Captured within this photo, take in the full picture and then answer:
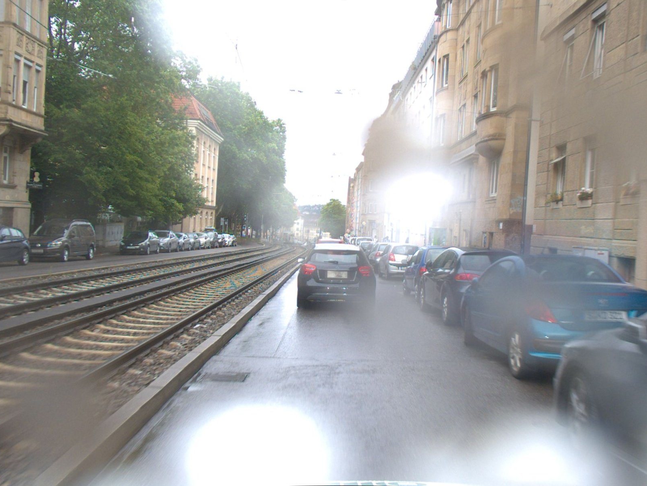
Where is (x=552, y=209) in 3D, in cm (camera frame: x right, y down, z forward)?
(710, -97, 2003)

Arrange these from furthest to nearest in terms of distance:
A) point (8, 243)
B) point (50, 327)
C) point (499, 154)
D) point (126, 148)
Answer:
point (126, 148) > point (499, 154) > point (8, 243) > point (50, 327)

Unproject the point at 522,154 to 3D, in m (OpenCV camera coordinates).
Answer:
(7.56, -3.18, 24.62)

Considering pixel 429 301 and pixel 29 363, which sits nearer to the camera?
pixel 29 363

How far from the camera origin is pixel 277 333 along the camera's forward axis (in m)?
10.8

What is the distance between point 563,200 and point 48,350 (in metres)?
15.2

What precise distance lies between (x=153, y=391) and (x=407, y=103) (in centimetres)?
6029

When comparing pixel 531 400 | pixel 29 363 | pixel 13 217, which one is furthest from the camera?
pixel 13 217

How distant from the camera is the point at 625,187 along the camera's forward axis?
49.7 feet

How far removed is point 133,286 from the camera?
59.1ft

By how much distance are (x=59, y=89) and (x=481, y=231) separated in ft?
88.7

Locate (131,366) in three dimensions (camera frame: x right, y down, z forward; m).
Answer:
(-2.25, 1.38, 7.73)

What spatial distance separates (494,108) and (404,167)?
3289 centimetres

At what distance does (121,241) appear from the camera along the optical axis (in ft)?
162

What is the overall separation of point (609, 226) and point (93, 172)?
94.4 ft

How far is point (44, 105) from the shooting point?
34253 mm

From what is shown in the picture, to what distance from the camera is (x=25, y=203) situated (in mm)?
34876

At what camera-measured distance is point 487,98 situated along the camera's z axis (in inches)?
1056

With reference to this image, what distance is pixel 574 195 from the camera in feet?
59.9

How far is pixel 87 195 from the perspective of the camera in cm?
4516

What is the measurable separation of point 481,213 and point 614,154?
45.4ft

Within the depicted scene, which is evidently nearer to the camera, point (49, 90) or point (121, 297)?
point (121, 297)

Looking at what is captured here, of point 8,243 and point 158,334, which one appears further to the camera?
point 8,243
